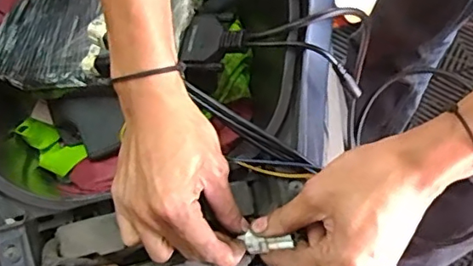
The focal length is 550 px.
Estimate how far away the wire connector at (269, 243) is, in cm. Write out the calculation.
Opposite edges: (237, 239), (295, 244)
Real span ≈ 4.3 cm
Span in pixels = sqrt((295 - 237)^2 + (244 - 239)^2) = 58 px
Depth = focal length * real span / span in pixels = 550 * 4.3 / 58 = 40.8 cm
